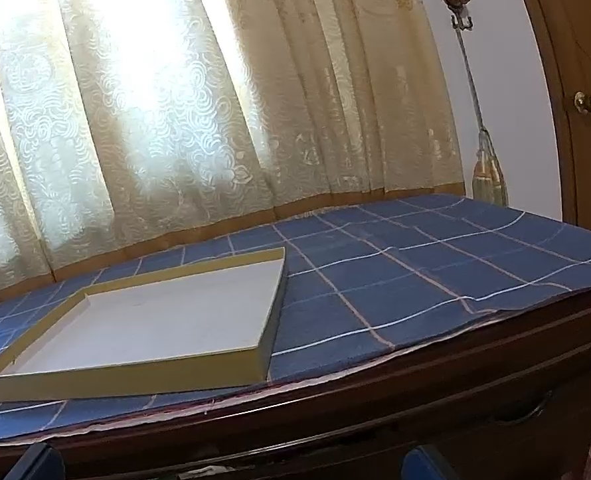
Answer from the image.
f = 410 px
Q: distance camera the spot at pixel (257, 66)
I need it in centimeters.
A: I'd say 72.8 centimeters.
Q: From the camera's point of view, is the spot at pixel (390, 104) more than 150 centimeters away? True or false?
A: false
Q: Estimate the extra distance from the camera to the spot at pixel (193, 345) compared with the spot at pixel (469, 368). I need it in centimeters.
A: 5.6 centimeters farther.
Q: depth of the spot at pixel (408, 71)
I need it in centimeters.
A: 77.6 centimeters from the camera.
Q: At what distance from the camera does the spot at pixel (275, 363) appear? I need it in centimeters.
A: 30.0 centimeters, roughly.
Q: What is the depth value of the spot at pixel (532, 210)? I need it in centimeters.
A: Its depth is about 94.0 centimeters.
